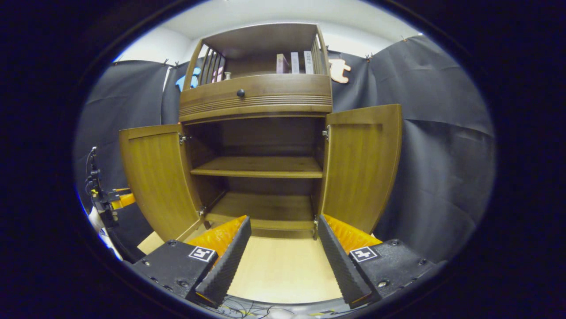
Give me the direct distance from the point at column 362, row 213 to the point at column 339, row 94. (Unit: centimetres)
approx. 95.1 centimetres
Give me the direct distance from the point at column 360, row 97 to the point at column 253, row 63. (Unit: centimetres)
approx. 82.6 centimetres
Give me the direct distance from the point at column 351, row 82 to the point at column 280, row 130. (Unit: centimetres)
approx. 75.2 centimetres
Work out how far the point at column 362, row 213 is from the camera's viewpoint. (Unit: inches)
approx. 9.0 inches
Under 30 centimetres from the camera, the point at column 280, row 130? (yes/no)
no
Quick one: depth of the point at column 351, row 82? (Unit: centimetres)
approx. 83.4 centimetres
